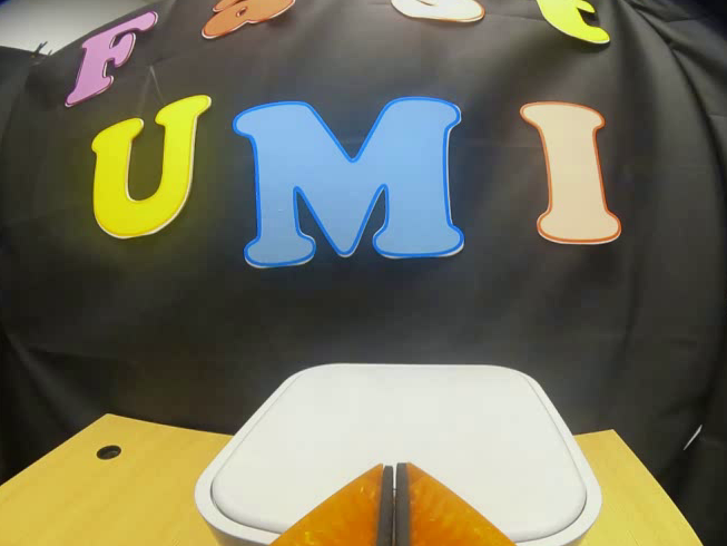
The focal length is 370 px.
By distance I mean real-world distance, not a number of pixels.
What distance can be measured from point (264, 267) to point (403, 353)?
273 millimetres

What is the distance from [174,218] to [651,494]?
0.950 metres

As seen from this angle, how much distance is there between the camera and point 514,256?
0.522 metres

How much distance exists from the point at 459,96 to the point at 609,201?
1.040 ft

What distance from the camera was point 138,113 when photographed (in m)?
0.555

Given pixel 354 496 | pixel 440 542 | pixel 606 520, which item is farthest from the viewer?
pixel 606 520

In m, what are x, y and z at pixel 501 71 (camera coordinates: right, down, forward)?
(0.217, -0.402, 0.485)

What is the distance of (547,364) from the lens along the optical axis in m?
0.537

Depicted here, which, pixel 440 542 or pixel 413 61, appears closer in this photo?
pixel 440 542

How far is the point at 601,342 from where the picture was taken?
523mm

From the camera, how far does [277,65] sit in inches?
20.51

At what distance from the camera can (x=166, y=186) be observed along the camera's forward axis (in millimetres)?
562

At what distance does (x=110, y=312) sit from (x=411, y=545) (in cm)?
74.5

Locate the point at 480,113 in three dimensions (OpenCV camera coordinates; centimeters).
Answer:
(17.6, -29.8, 49.9)

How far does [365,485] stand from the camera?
0.111 metres

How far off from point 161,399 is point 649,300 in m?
0.992

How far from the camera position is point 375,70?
50.8cm

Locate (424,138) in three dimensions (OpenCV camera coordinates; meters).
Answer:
(0.088, -0.238, 0.511)

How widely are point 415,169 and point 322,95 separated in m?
0.216

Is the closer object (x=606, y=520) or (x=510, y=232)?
(x=606, y=520)

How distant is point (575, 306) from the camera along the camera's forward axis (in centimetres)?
52.1

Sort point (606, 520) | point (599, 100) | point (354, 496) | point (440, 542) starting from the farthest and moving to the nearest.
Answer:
point (599, 100) > point (606, 520) > point (354, 496) > point (440, 542)

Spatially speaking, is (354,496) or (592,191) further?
(592,191)
